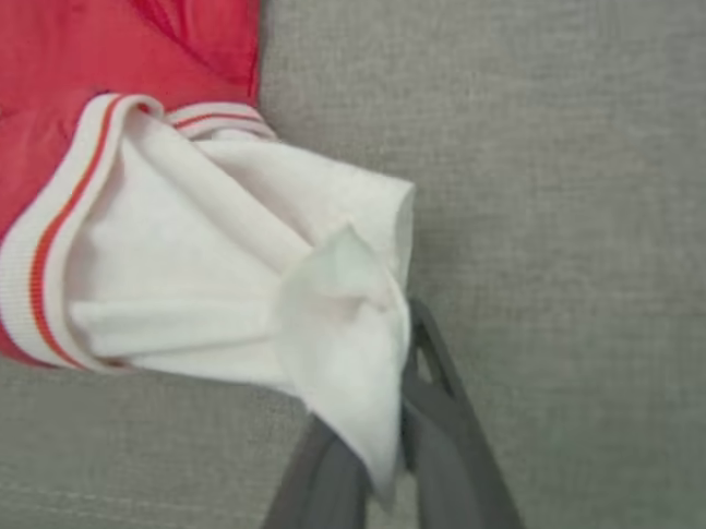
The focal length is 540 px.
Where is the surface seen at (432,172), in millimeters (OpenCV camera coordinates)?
(22, -25, 144)

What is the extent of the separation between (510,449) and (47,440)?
0.14 meters

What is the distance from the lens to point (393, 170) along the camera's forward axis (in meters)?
0.15

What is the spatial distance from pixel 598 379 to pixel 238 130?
0.11 m

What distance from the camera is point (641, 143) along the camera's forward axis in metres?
0.13

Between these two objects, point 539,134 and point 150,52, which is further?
point 150,52

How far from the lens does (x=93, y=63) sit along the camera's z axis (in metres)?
0.17

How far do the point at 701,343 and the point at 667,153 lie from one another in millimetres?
48

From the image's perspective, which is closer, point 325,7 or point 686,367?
point 686,367

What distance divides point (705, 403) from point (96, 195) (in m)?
0.15

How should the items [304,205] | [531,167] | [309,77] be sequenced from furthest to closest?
[309,77] > [531,167] > [304,205]

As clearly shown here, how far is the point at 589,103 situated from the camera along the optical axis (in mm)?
138

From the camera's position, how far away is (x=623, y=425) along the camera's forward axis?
0.403 ft

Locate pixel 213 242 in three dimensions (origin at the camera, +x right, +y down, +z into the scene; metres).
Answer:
(-0.029, -0.005, 0.112)

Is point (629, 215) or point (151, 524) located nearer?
point (629, 215)

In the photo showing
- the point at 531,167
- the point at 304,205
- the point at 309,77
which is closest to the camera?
the point at 304,205

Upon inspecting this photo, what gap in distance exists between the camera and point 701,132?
0.423 feet

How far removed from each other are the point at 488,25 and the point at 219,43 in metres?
0.08

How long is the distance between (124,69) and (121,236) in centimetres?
7.4

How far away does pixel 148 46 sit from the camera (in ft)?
0.54

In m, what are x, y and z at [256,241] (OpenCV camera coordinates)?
(-0.020, -0.005, 0.113)

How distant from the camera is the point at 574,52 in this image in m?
0.14

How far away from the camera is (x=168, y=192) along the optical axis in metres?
0.12
